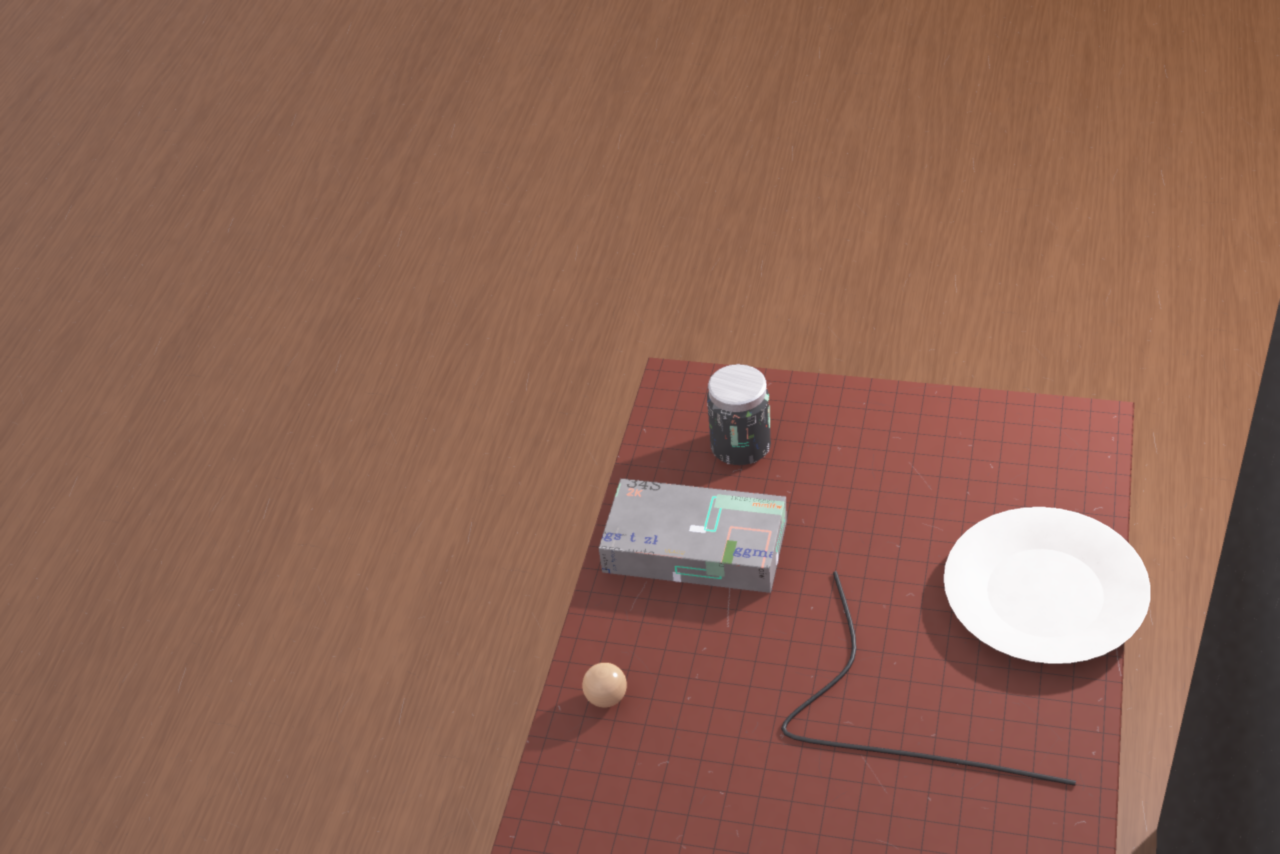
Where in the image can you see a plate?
(1047, 585)

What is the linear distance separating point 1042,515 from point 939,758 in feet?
1.031

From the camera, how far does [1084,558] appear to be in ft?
5.843

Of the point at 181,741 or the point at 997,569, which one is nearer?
the point at 997,569

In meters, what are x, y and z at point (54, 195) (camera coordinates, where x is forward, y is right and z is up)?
(3.844, -1.286, 0.508)

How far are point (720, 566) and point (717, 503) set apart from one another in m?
0.081

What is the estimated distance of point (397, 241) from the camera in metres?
3.629

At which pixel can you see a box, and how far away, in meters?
[694,535], 1.801 meters

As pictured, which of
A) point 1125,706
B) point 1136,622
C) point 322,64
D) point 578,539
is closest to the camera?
point 1136,622

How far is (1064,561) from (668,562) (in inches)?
15.87

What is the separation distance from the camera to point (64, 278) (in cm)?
363.5

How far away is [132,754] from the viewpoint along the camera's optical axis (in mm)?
2766

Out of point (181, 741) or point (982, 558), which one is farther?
point (181, 741)

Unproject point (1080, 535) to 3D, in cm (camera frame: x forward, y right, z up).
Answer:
(179.3, 45.1, -11.1)

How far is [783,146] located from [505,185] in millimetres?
601

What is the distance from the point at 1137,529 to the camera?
292.0 centimetres

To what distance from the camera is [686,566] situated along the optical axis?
179.0 cm

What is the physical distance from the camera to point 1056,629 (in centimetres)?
172.3

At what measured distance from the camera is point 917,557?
180.7 cm
